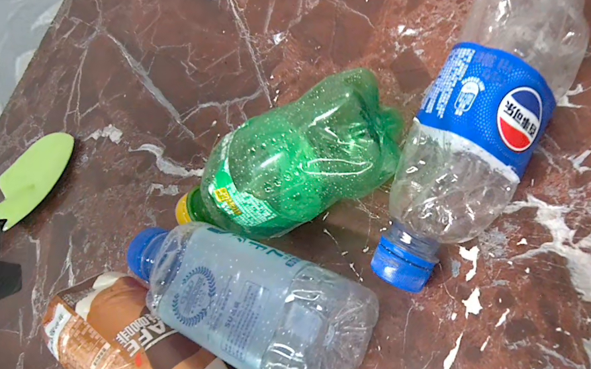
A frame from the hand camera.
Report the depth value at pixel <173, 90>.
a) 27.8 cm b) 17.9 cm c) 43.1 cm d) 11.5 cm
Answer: c
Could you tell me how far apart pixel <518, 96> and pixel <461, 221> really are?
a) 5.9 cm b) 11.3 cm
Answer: a
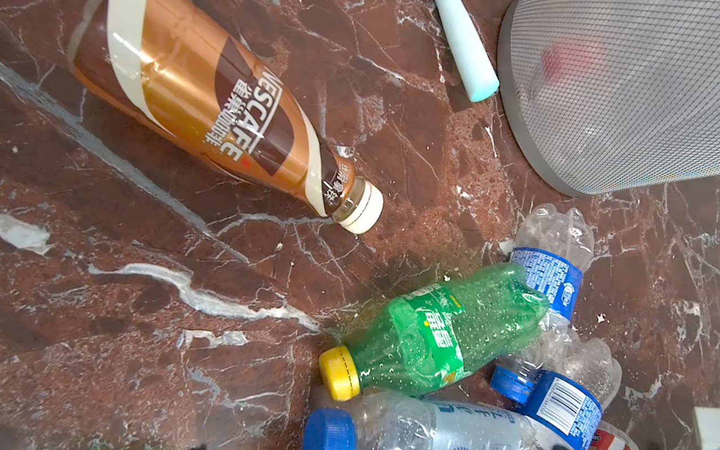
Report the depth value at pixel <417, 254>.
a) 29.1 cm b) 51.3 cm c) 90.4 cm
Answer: a
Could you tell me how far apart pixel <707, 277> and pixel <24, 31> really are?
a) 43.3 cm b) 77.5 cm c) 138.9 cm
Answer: b
